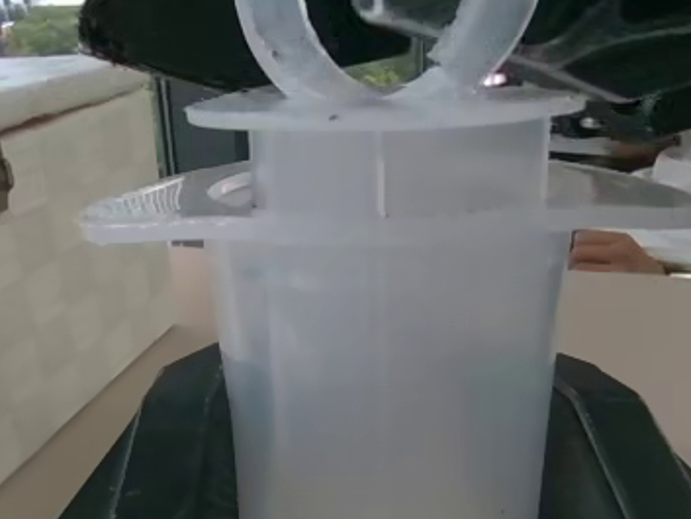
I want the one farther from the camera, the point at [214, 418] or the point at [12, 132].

Probably the point at [12, 132].

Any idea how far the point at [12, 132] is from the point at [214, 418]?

It's about 12.6 inches.

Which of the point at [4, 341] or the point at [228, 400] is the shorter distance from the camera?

The point at [228, 400] is in front.

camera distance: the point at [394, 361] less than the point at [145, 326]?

yes

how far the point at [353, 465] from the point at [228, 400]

0.6 inches or so.

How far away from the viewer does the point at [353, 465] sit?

Roughly 2.9 inches from the viewpoint.

